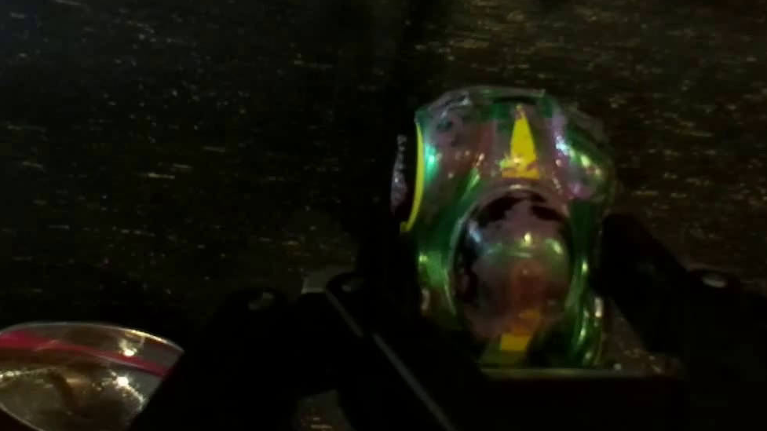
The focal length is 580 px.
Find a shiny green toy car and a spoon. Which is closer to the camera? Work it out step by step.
Shiny green toy car: pixel (505, 173), depth ≈ 13.9 cm
Spoon: pixel (69, 375), depth ≈ 16.6 cm
Compare the depths: 13.9 < 16.6
Answer: shiny green toy car
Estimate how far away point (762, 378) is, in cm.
8.7
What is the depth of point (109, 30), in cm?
16.8
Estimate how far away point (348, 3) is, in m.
0.17
